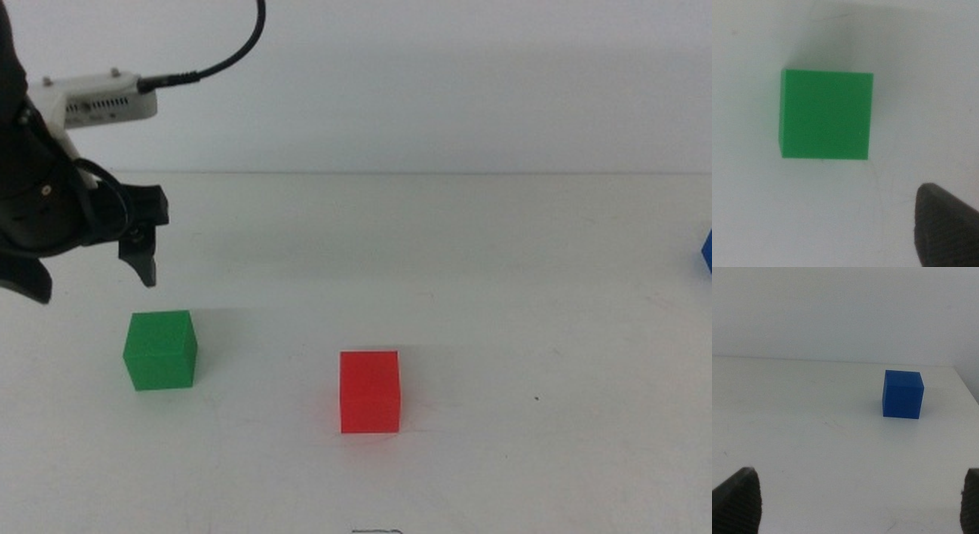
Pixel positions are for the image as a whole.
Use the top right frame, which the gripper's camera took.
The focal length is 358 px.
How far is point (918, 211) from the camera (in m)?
0.12
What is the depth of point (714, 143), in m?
0.25
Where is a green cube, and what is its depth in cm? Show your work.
Position in the image: (826, 114)
Edges: (823, 158), (827, 71)
Size in pixels = sqrt((827 - 823)**2 + (158 - 71)**2) = 87 px
Actual size ~ 4.9 cm
Distance = focal length * actual size / size in pixels = 358 * 4.9 / 87 = 20.2 cm
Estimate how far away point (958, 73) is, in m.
0.26
